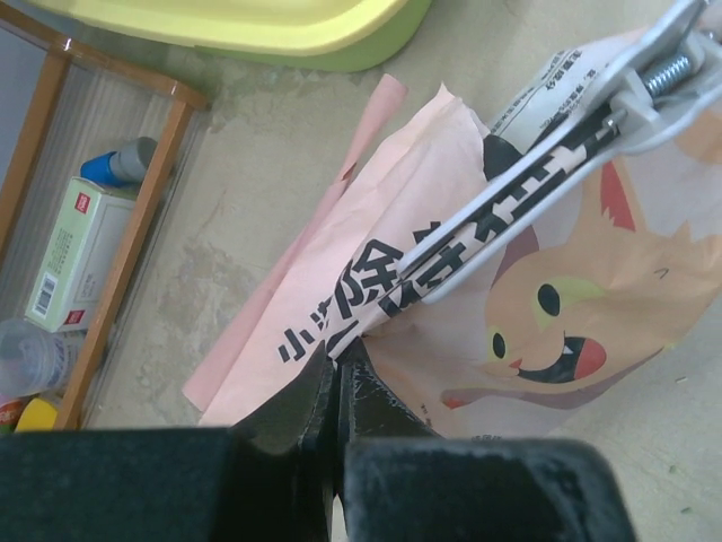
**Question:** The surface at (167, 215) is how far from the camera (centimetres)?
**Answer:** Looks like 36 cm.

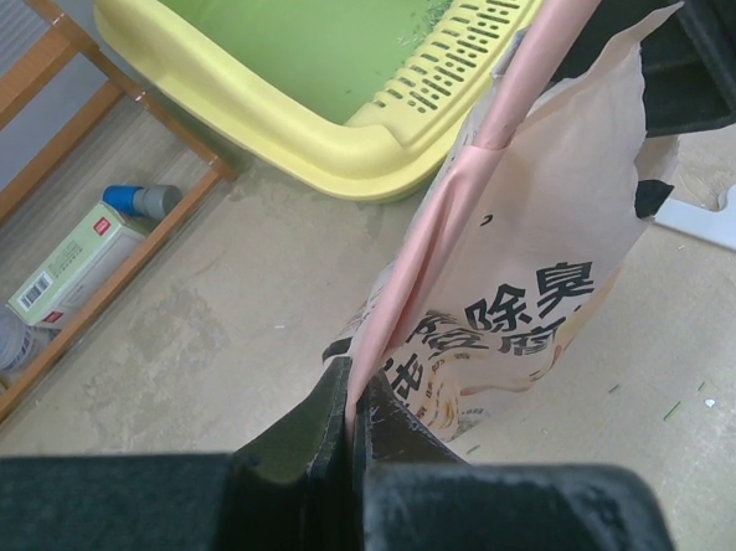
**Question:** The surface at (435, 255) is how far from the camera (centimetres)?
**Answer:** Looks like 11 cm.

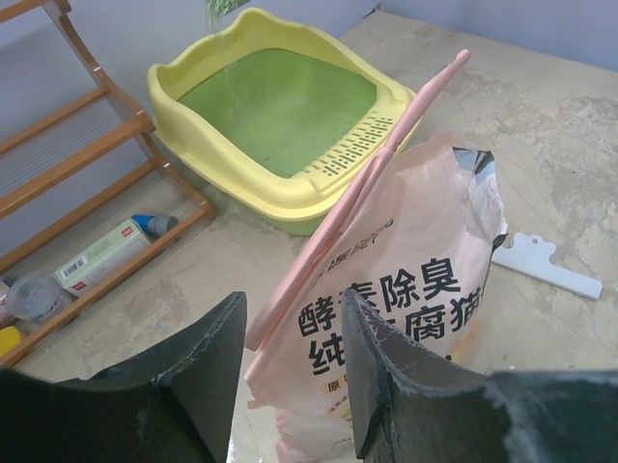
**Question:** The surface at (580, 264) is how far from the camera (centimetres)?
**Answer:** Looks like 42 cm.

